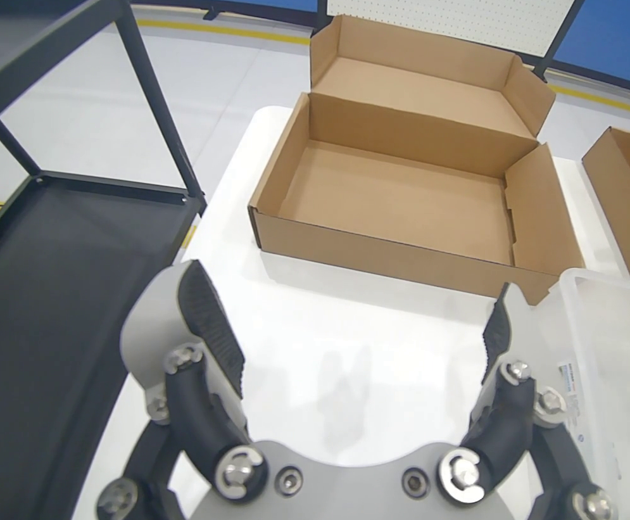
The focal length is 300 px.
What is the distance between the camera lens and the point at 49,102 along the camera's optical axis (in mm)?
1424

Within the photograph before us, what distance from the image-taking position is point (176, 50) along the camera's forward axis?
1.73m

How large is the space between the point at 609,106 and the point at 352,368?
8.340 ft

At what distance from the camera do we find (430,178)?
0.41 m

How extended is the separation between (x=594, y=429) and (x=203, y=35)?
7.758 feet

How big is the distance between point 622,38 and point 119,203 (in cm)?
259.8

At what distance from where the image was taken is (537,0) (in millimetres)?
1450

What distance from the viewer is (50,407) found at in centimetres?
32.7

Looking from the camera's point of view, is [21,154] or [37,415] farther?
[21,154]

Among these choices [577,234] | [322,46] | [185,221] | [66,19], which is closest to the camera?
[66,19]

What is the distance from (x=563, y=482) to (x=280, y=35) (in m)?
2.35

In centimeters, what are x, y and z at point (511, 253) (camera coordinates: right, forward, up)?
(23.9, 34.9, 0.9)

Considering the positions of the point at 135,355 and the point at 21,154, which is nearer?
the point at 135,355

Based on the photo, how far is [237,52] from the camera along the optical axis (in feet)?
5.76

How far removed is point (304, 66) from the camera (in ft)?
5.67

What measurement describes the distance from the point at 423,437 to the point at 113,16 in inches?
21.64

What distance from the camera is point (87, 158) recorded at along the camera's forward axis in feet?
4.08

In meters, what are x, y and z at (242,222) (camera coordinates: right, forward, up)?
(-0.082, 0.354, 0.042)

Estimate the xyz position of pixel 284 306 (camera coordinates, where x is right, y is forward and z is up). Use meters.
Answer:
(-0.029, 0.300, -0.045)

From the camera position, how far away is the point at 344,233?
0.28 m

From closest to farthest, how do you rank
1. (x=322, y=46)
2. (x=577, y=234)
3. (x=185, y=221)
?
(x=577, y=234) < (x=322, y=46) < (x=185, y=221)

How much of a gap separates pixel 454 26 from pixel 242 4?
1.20 meters

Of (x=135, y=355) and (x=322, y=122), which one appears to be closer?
(x=135, y=355)
